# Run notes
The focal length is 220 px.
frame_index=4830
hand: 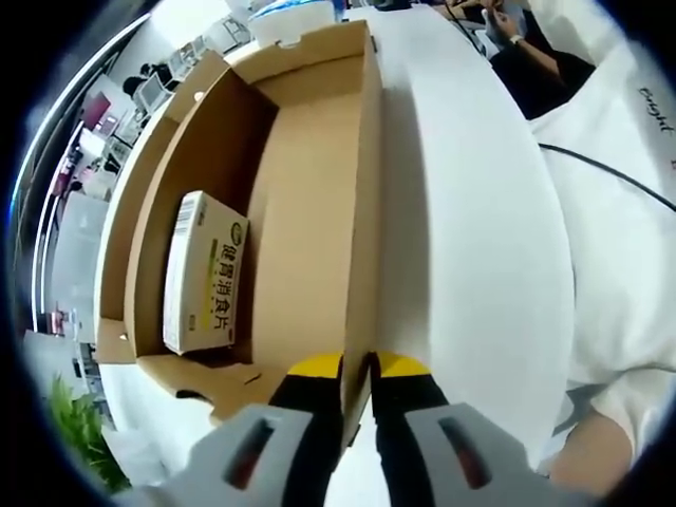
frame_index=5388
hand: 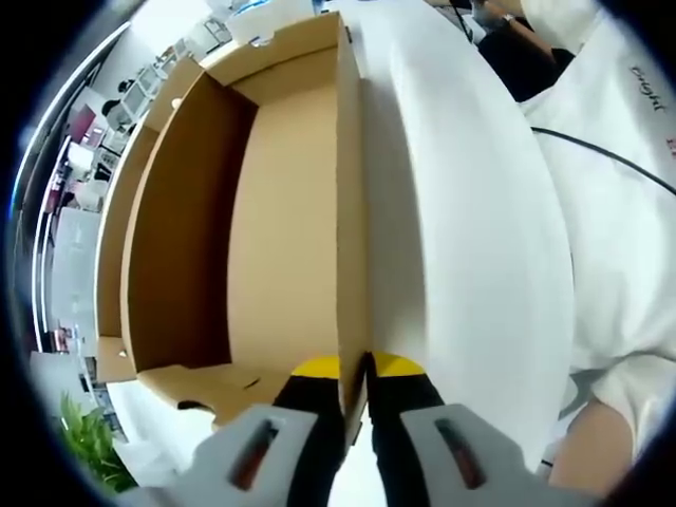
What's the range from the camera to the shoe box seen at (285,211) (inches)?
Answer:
6.7 inches.
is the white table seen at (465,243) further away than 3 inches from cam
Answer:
Yes.
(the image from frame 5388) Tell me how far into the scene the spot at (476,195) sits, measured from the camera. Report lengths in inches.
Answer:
5.7 inches.
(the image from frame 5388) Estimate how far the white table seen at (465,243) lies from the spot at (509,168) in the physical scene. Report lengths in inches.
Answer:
3.2 inches.
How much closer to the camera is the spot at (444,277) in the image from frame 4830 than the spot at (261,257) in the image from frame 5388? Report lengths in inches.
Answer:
0.9 inches.
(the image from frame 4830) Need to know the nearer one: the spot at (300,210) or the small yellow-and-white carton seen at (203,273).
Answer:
The small yellow-and-white carton seen at (203,273).
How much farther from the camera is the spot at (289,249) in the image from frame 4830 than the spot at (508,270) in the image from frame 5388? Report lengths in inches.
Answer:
1.7 inches.
